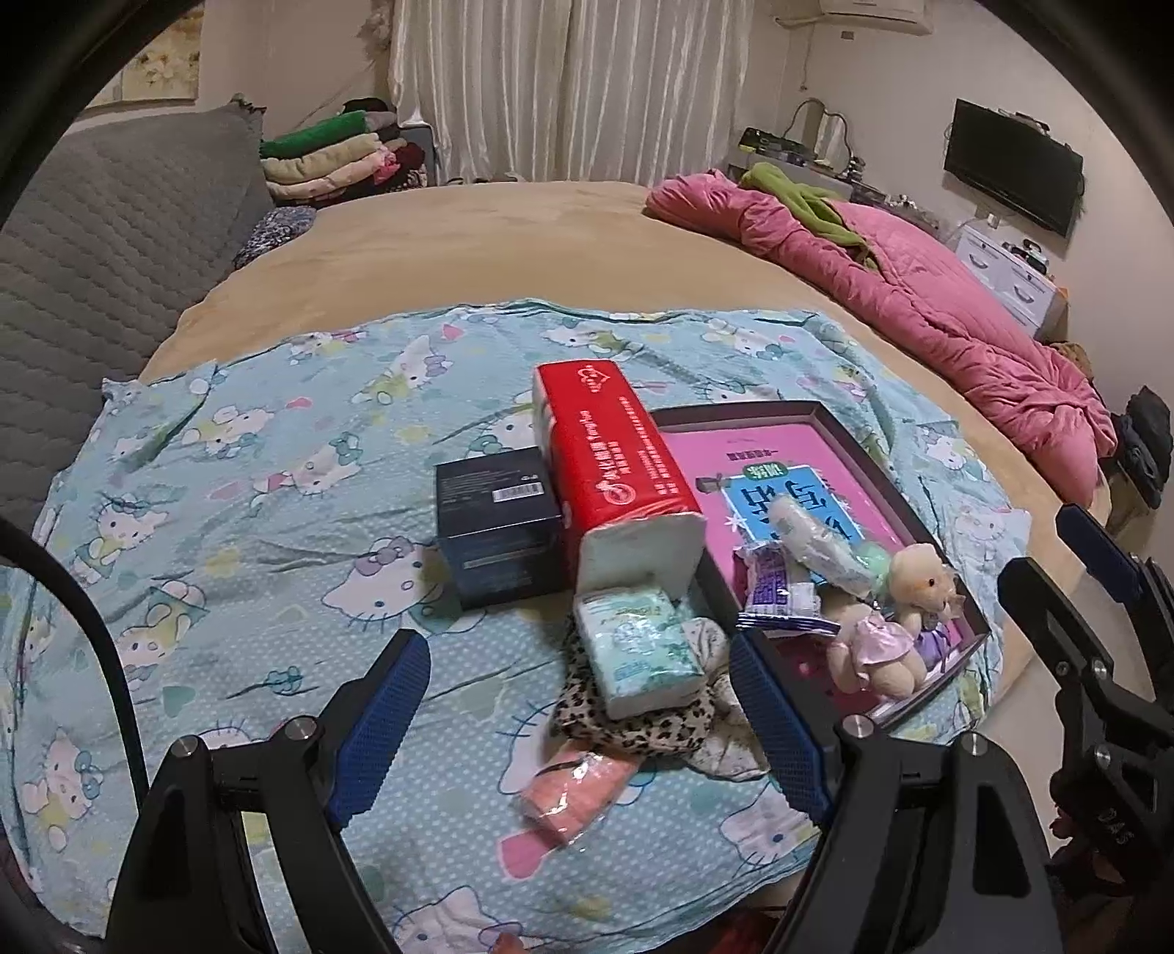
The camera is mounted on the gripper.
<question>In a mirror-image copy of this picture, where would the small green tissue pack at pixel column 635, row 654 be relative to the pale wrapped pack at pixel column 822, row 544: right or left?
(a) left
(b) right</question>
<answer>b</answer>
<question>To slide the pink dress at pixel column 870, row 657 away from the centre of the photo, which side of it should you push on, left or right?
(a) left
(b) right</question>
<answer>a</answer>
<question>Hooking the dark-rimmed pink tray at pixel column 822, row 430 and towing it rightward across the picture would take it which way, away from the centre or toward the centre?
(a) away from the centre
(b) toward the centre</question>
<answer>a</answer>
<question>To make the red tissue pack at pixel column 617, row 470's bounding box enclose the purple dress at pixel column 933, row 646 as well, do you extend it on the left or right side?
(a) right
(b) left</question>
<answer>a</answer>
